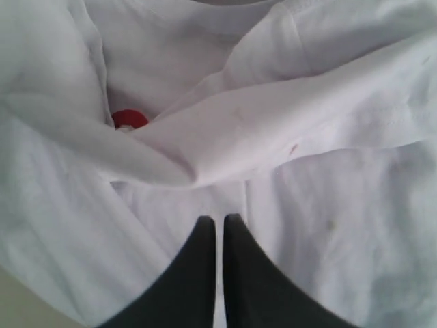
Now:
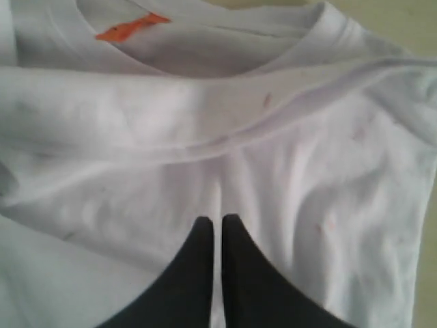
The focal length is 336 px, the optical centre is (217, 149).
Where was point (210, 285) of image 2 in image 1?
on the gripper
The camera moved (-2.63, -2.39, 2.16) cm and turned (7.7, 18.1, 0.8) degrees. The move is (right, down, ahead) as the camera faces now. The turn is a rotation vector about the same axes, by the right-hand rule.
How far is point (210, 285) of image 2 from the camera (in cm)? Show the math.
Match in image 1: it moves with the camera, so can't triangulate
Depth: about 7.8 cm
